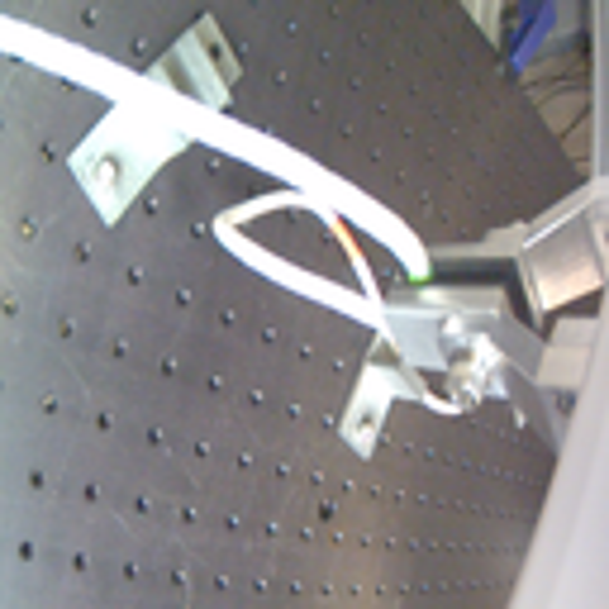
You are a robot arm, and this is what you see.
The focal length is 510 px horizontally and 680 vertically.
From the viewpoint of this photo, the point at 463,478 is 37.4 cm away.
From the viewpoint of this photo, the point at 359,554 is 30.6 cm away.
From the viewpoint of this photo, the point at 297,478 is 27.4 cm away.
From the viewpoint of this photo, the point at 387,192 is 31.1 cm away.
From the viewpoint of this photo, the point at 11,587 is 18.3 cm away.
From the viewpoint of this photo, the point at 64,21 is 19.1 cm away.
